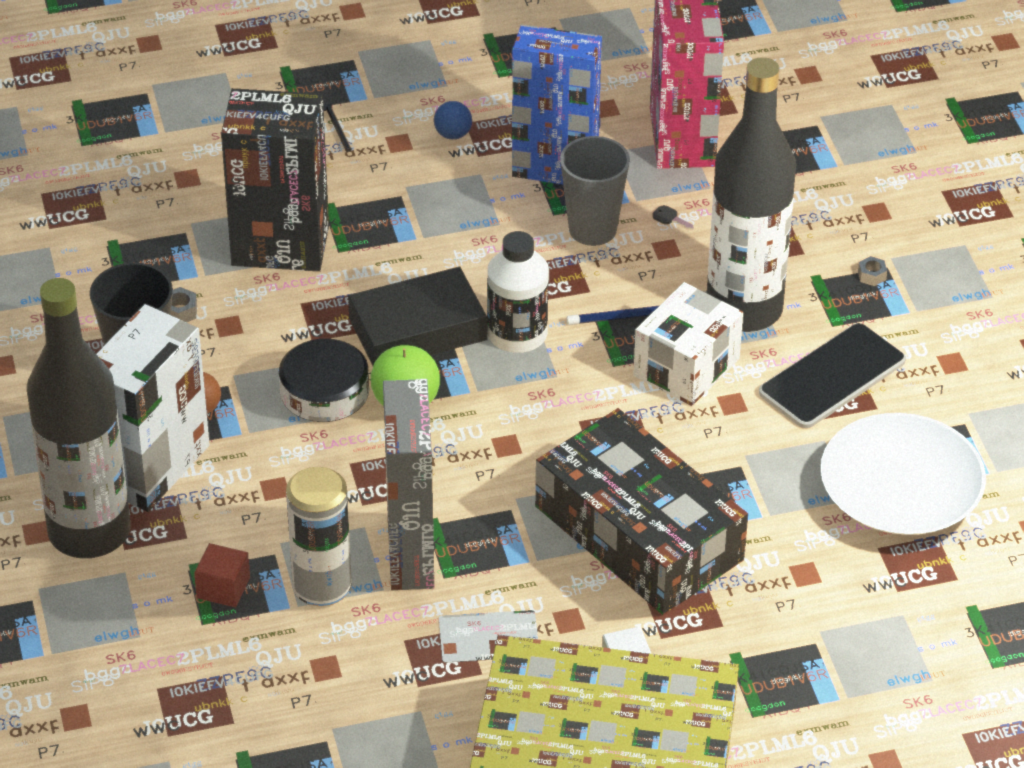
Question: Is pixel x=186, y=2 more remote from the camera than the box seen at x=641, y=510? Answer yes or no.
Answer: yes

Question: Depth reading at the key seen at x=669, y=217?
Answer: 3.25 m

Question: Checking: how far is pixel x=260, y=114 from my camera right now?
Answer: 3.10 m

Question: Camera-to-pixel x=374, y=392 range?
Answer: 3.04 m

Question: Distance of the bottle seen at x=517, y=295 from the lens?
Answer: 3.06 m

